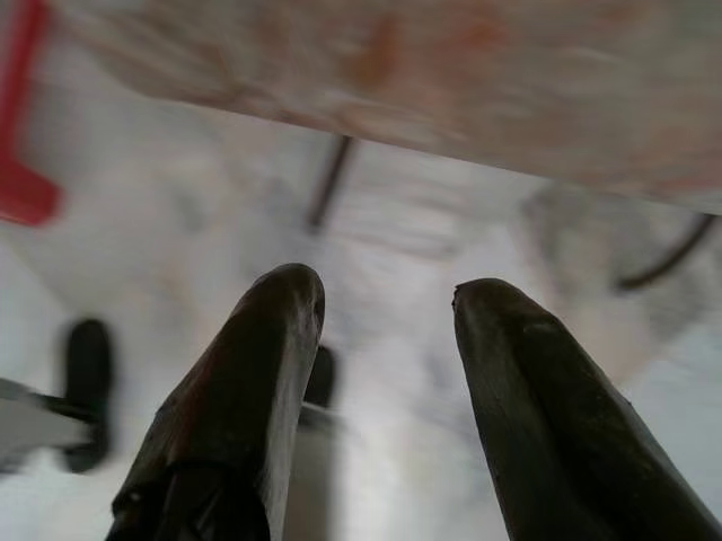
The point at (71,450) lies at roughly 56 centimetres from the camera.
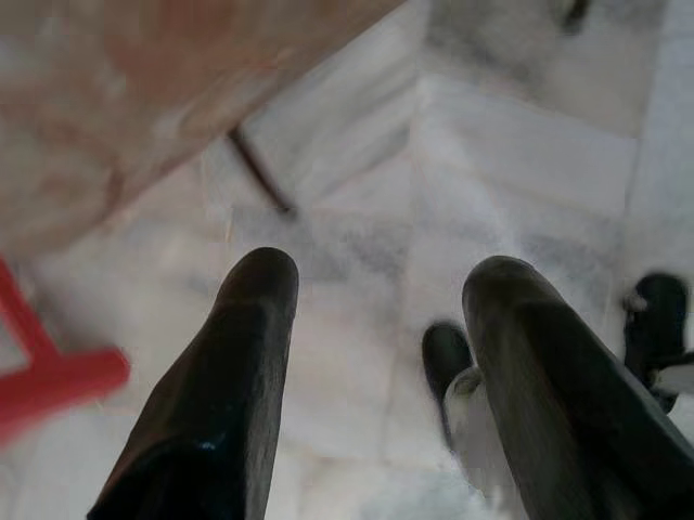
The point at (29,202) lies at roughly 33 centimetres from the camera.
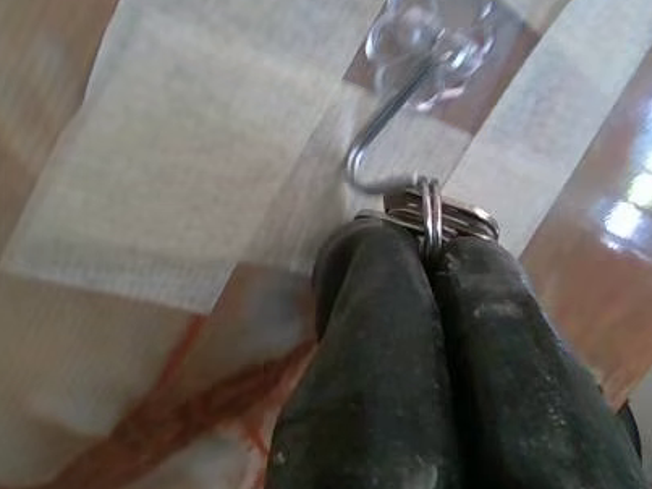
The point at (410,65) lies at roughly 10 centimetres from the camera.
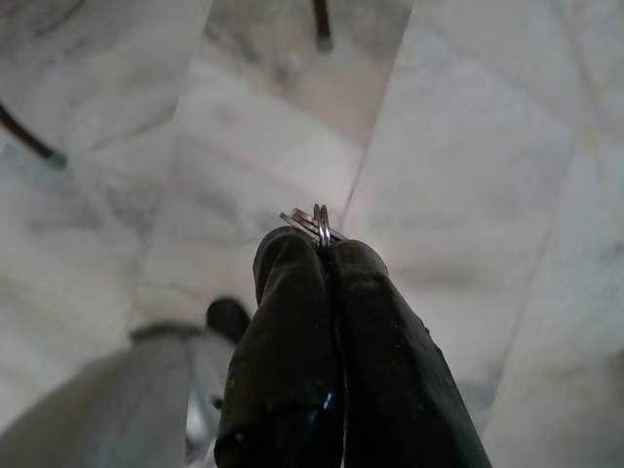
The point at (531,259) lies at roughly 66 centimetres from the camera.
